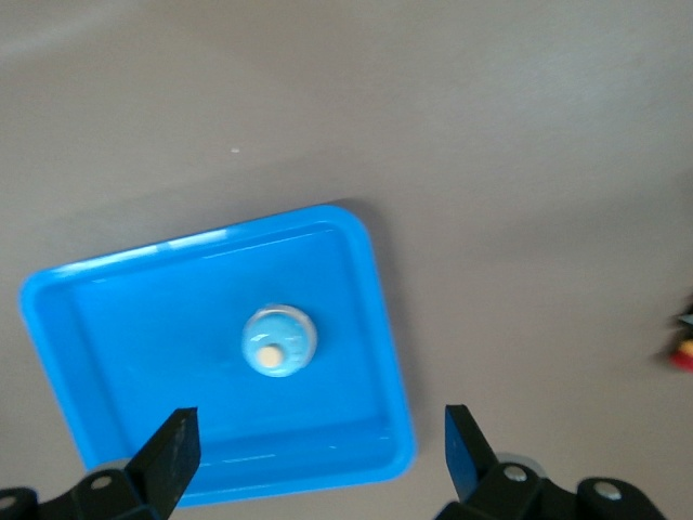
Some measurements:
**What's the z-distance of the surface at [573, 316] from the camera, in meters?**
Estimated at 0.369 m.

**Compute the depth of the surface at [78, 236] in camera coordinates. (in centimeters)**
I'd say 39.7 cm.

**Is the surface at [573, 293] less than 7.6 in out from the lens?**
no

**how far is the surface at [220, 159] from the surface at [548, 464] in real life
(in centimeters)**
My estimate is 42.3 cm.

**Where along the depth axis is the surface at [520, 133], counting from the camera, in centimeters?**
Its depth is about 33.9 cm.

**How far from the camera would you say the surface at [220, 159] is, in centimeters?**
Looks like 36.7 cm.

